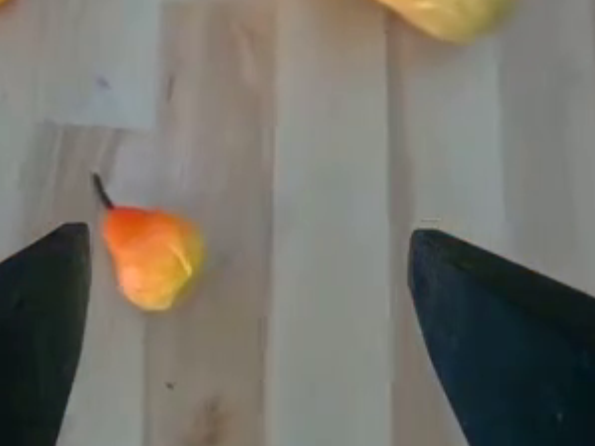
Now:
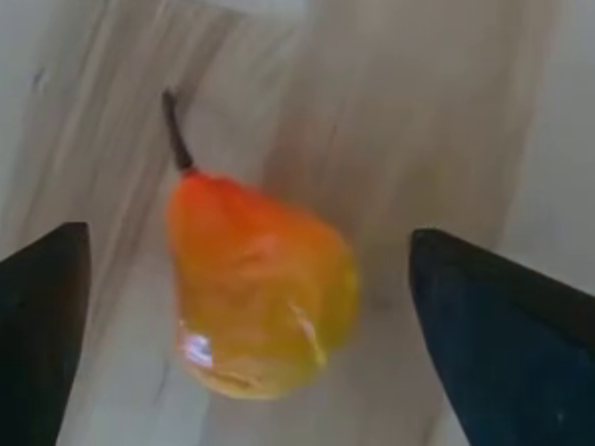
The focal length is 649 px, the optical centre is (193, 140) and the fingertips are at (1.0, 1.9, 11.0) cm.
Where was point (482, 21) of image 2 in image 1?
[240, 119]
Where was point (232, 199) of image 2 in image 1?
[137, 215]
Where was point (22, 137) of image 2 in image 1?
[21, 209]
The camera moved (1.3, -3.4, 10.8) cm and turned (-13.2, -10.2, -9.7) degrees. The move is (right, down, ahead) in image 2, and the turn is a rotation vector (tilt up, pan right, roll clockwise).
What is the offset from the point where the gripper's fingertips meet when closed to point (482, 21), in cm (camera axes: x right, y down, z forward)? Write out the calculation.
In image 1: (240, 119)
Lens distortion: small
Without the rotation = (240, 119) rotated by (13.2, 10.2, 9.7) degrees = (379, -18)
Shift in x = 379 - 482 = -103 px
Pixels from centre = 379 - 193 = 186 px
Depth = (focal length * move right - pixels from centre * move ahead) / shift = (649 * 1.3 - 186 * 10.8) / (-103) = (843.7 - 2008.8) / (-103) = -1165.1 / (-103) = 11.3 cm
Right of the camera = (x - centre x) * depth / focal length = (482 - 193) * 11.3 / 649 = 5.0 cm
Down from the camera = (y - centre y) * depth / focal length = (21 - 140) * 11.3 / 649 = -2.1 cm
Offset = (right, down, depth) - fingertips = (5.0, -2.1, 11.3) - (1.0, 1.9, 11.0) = (4.0, -4.0, 0.3) cm
Between the fingers? no
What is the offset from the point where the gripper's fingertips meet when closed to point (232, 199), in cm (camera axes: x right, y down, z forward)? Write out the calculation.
In image 1: (137, 215)
Lens distortion: small
Without the rotation = (137, 215) rotated by (13.2, 10.2, 9.7) degrees = (254, 64)
Shift in y = 64 - 199 = -135 px
Pixels from centre = 64 - 140 = -76 px
Depth = (focal length * move down - pixels from centre * move ahead) / shift = (649 * (-3.4) - (-76) * 10.8) / (-135) = (-2206.6 - (-820.8)) / (-135) = -1385.8 / (-135) = 10.3 cm
Right of the camera = (x - centre x) * depth / focal length = (232 - 193) * 10.3 / 649 = 0.6 cm
Down from the camera = (y - centre y) * depth / focal length = (199 - 140) * 10.3 / 649 = 0.9 cm
Offset = (right, down, depth) - fingertips = (0.6, 0.9, 10.3) - (1.0, 1.9, 11.0) = (-0.4, -1.0, -0.7) cm
Between the fingers? maybe
